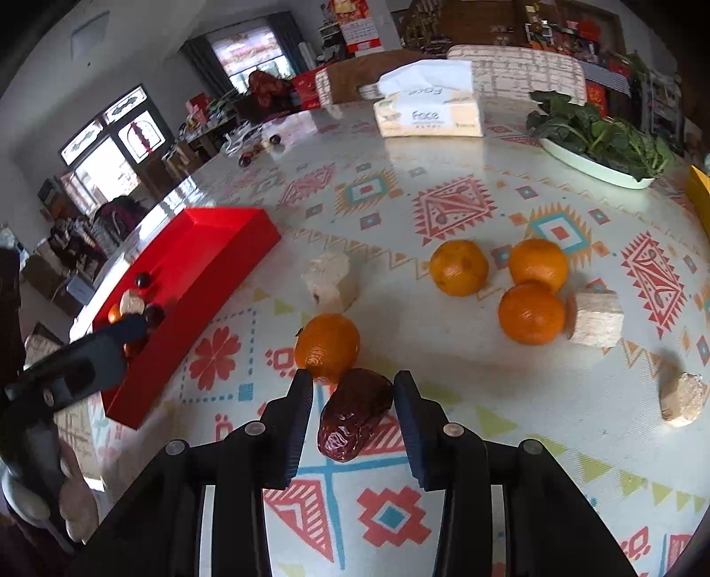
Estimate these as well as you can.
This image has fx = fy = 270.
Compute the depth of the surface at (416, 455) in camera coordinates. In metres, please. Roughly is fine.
The depth is 0.07 m.
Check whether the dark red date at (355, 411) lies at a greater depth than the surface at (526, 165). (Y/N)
N
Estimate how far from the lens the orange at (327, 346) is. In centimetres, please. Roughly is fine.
I'd say 12 cm.
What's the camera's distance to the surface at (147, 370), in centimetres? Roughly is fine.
Close to 17 cm.
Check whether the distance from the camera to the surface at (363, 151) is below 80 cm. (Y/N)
Y
